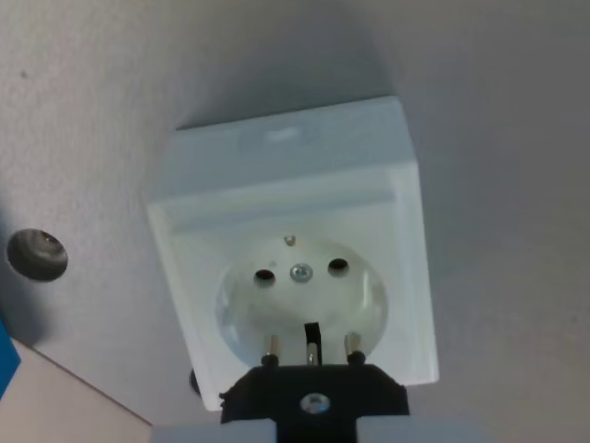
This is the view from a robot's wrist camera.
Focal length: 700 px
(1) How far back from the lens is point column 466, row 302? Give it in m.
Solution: 0.219m
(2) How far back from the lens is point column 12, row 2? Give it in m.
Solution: 0.184m
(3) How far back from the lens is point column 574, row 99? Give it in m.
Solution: 0.191m
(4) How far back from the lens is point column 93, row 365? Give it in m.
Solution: 0.232m
